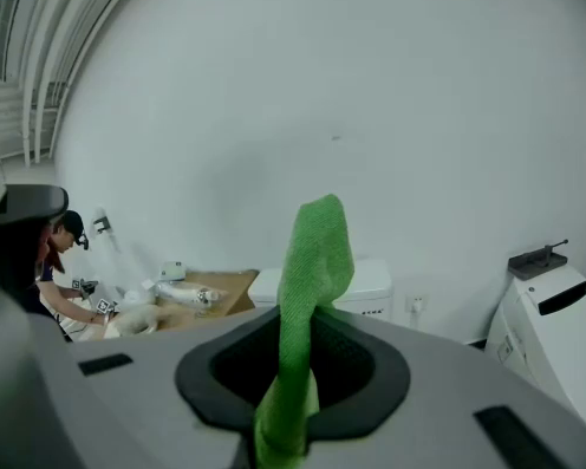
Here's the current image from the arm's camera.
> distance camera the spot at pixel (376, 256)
~53.7 cm
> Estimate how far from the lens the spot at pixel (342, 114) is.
~41.2 cm
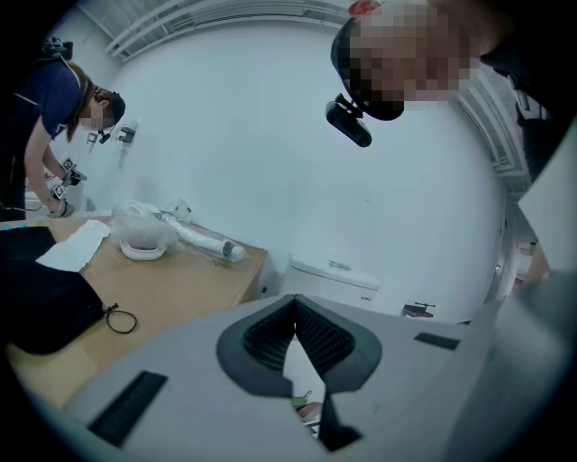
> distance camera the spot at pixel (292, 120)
~58.8 cm
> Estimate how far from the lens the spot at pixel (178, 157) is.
~58.6 cm
